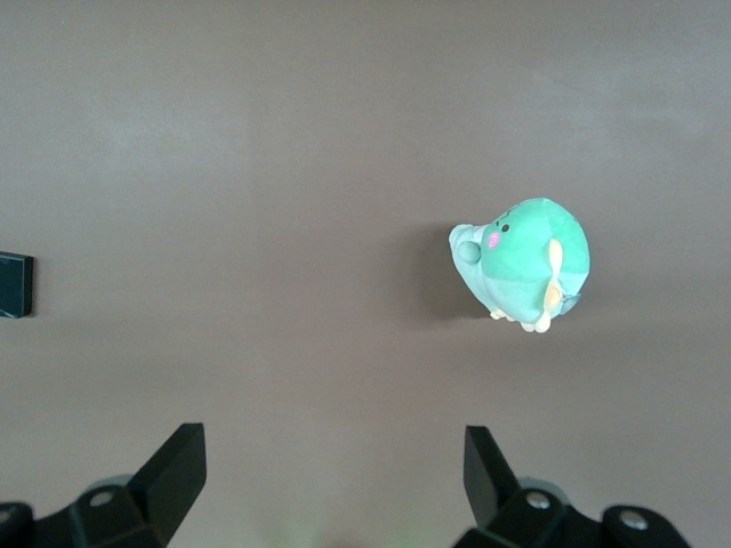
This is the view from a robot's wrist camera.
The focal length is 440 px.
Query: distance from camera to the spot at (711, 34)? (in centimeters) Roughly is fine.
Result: Maybe 55 centimeters.
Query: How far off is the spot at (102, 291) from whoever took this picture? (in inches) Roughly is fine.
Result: 23 inches, roughly.
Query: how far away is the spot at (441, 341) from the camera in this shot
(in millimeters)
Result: I'd say 611 millimeters.
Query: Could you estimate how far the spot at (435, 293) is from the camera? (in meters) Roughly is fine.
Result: Roughly 0.60 meters from the viewpoint.
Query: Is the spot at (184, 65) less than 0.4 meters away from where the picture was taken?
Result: no
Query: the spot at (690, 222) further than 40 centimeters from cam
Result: yes
